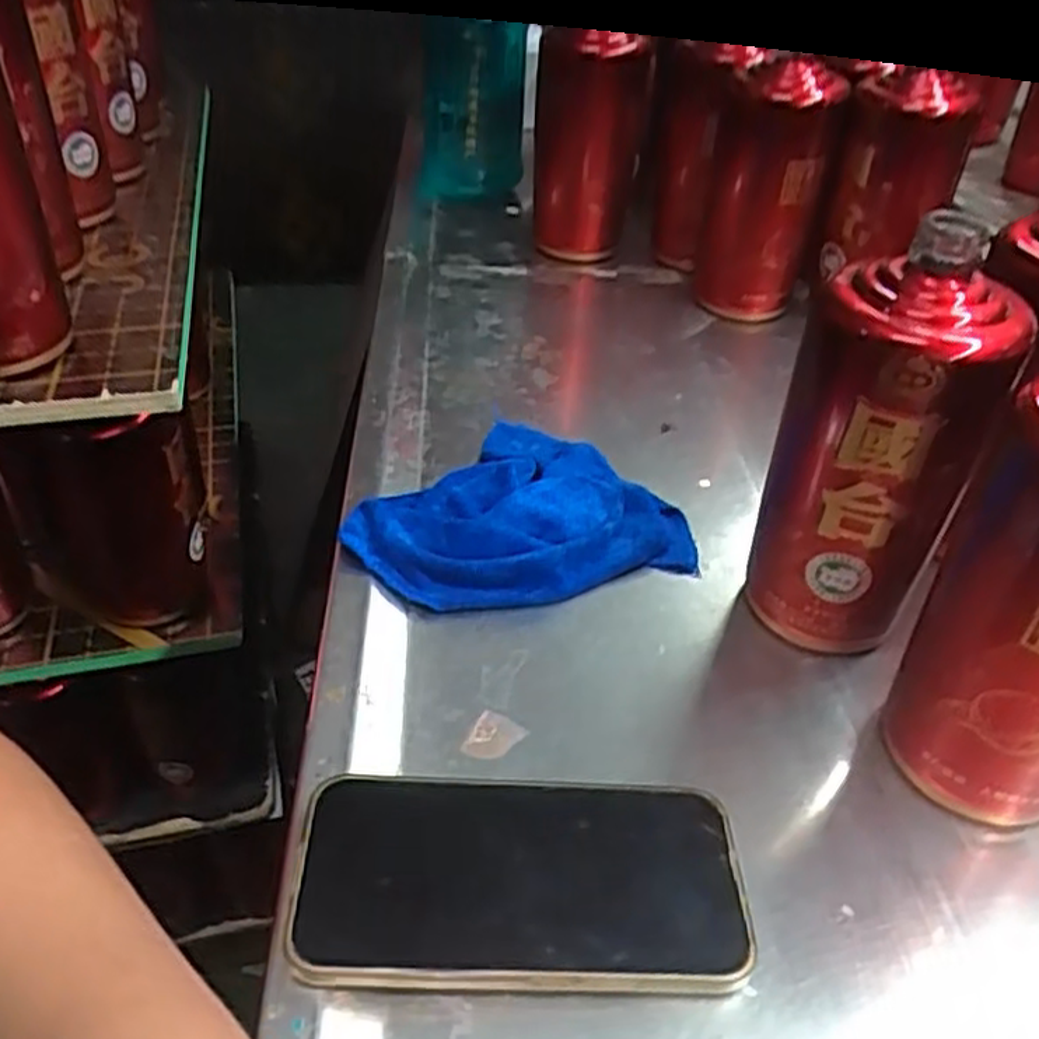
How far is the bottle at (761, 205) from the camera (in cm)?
65.9
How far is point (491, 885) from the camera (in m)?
0.322
